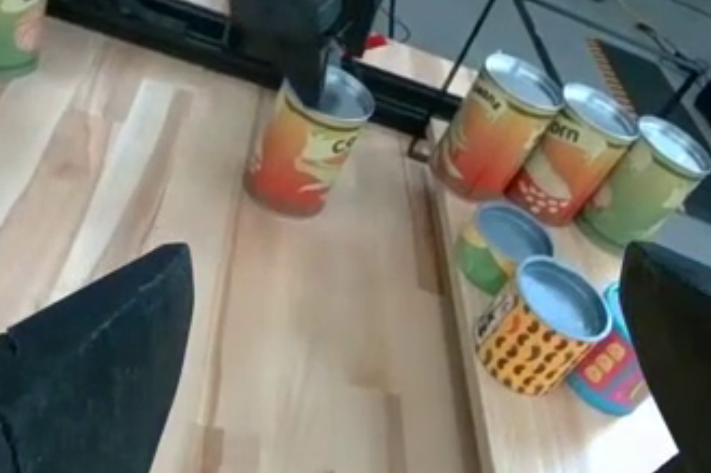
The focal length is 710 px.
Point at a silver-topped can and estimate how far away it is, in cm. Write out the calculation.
Position in the image: (662, 167)
Edges: (612, 243), (684, 132)
Apparent size = sqrt((684 - 612)**2 + (243 - 132)**2) = 132 px
Real size ~ 10.6 cm
Distance from the camera = focal length * real size / apparent size = 710 * 10.6 / 132 = 57.0 cm
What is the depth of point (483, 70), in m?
0.529
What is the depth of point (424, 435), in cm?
43.1
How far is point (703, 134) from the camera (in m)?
3.324
